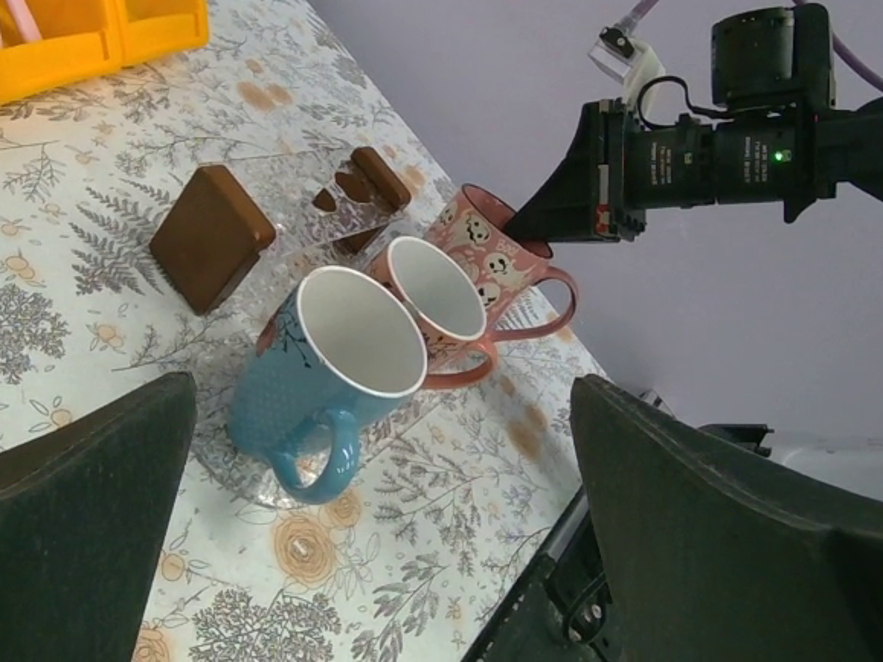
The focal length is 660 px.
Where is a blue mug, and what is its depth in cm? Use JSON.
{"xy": [316, 395], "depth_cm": 31.6}
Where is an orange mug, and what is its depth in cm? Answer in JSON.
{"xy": [420, 273], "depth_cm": 43.8}
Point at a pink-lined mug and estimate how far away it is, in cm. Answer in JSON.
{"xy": [505, 264], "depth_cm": 47.4}
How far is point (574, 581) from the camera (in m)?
0.484
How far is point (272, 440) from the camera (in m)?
0.350
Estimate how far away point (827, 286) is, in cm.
69.9
